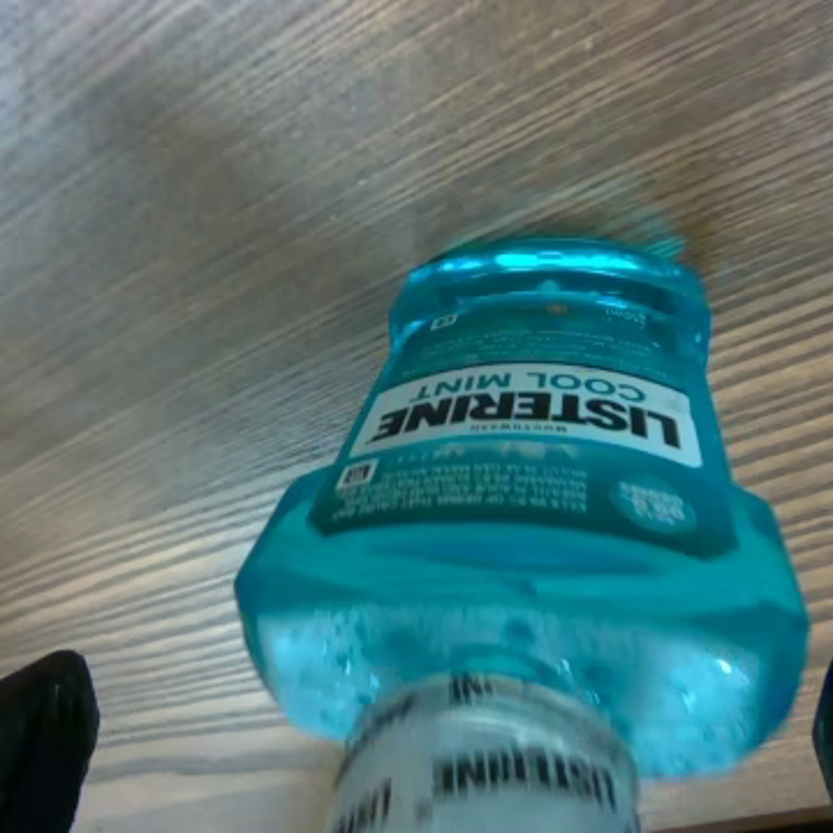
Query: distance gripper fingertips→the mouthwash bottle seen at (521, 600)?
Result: 1.8cm
